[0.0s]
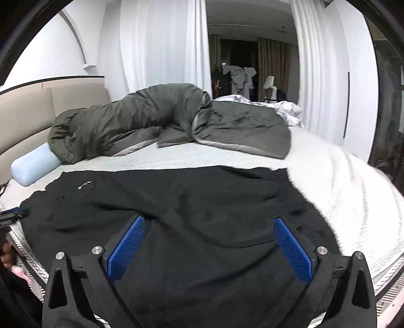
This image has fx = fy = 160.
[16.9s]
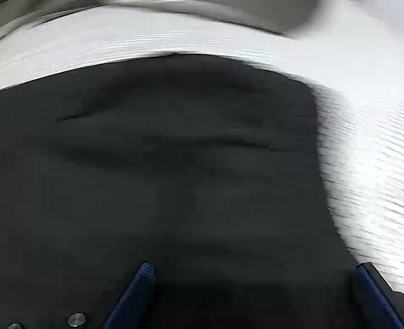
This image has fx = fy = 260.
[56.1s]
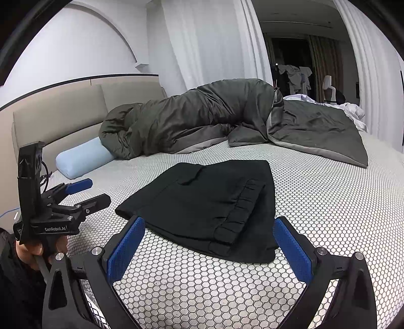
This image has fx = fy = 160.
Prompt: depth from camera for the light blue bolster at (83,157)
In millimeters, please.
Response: 672 millimetres

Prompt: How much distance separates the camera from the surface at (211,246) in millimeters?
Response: 200 millimetres

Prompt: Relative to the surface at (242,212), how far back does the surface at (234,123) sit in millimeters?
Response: 570 millimetres

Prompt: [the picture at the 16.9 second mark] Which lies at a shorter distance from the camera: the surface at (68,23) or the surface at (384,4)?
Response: The surface at (68,23)

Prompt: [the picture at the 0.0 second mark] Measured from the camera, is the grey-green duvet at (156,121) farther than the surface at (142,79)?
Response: No

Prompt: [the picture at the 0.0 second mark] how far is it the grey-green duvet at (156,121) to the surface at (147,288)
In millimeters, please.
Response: 852 millimetres

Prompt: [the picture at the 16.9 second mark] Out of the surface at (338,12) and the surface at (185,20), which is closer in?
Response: The surface at (185,20)

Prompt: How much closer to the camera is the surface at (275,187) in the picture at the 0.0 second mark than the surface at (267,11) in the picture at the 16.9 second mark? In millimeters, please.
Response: 84 millimetres

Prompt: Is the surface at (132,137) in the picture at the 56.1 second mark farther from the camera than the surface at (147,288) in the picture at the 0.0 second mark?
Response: Yes

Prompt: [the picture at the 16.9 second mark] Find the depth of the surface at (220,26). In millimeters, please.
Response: 410 millimetres

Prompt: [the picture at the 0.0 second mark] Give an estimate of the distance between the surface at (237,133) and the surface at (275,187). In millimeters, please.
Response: 457 millimetres

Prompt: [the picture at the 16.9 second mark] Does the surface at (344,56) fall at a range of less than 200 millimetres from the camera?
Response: No

